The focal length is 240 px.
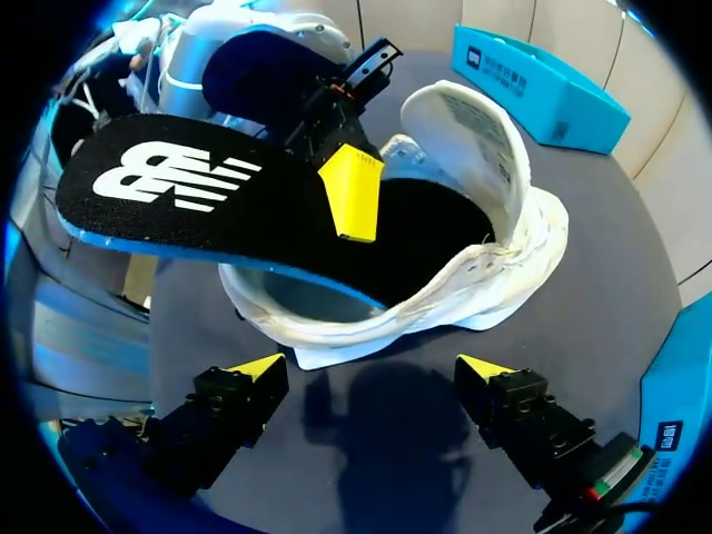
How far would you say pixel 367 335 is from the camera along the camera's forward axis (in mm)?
108

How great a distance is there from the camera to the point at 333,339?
108 millimetres

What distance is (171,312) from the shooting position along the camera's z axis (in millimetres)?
211

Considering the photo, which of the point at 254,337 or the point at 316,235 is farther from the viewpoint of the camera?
the point at 254,337

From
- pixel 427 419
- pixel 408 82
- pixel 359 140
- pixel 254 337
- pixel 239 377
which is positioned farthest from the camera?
pixel 408 82

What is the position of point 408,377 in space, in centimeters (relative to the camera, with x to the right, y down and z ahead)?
(3.0, 8.4, 17.5)

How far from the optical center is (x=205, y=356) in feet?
0.621

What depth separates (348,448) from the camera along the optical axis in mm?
154

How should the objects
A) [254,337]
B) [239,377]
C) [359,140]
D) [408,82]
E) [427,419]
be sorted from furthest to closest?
[408,82] → [254,337] → [427,419] → [359,140] → [239,377]

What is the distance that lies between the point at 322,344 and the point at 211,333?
17.0 centimetres

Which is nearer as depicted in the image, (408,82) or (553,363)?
(553,363)

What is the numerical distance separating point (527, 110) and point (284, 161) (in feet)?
1.408

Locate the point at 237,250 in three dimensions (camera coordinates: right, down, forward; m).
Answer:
(-0.039, -0.007, 0.061)

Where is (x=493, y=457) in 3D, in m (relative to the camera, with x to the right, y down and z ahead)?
(0.107, 0.162, 0.138)

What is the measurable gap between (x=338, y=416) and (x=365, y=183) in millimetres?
174

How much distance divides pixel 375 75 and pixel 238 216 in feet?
0.377

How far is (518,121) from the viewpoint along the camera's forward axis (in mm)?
298

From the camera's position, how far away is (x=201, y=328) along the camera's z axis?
0.201 metres

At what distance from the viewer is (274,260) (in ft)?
0.230

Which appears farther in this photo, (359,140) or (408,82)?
(408,82)

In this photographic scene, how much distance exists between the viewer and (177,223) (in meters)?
0.047

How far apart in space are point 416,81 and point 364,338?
0.523 m

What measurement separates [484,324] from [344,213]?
5.74 inches
